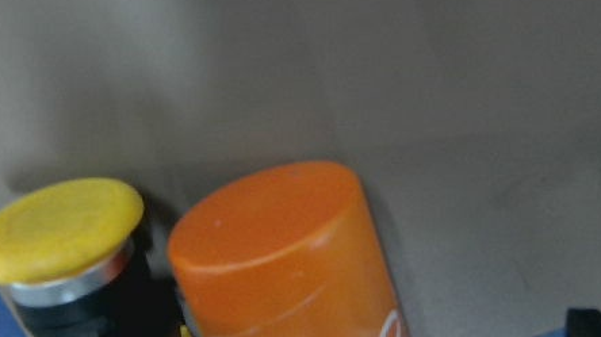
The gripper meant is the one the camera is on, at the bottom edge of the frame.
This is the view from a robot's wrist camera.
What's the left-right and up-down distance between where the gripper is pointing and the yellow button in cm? Shift 7.1 cm to the left and 3.0 cm up.
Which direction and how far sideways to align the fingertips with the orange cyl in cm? That's 2.0 cm to the left.
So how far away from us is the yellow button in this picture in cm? Approximately 14.0 cm.
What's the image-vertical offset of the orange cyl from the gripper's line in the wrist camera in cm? Roughly 2.9 cm up.
